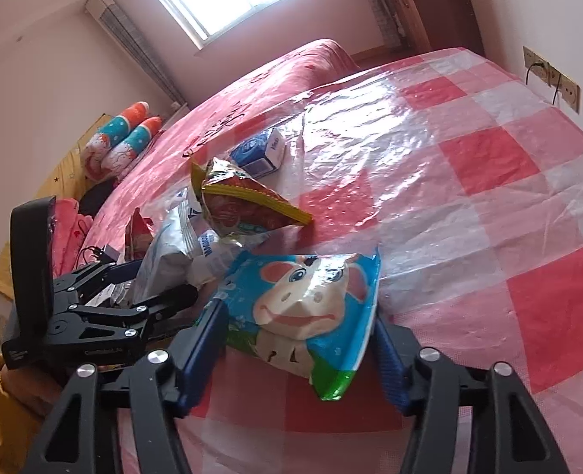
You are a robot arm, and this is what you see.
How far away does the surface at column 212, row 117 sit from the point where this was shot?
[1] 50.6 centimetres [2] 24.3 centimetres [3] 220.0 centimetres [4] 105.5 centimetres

4

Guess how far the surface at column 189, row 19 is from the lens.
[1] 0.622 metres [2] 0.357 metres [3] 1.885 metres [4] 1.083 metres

3

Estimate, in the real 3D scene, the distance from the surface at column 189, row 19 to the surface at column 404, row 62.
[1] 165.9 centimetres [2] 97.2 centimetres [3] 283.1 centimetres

3

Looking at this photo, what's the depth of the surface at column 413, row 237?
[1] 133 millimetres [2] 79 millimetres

1

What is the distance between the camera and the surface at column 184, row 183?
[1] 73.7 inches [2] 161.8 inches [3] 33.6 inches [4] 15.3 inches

4

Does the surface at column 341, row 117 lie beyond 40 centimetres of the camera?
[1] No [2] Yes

1

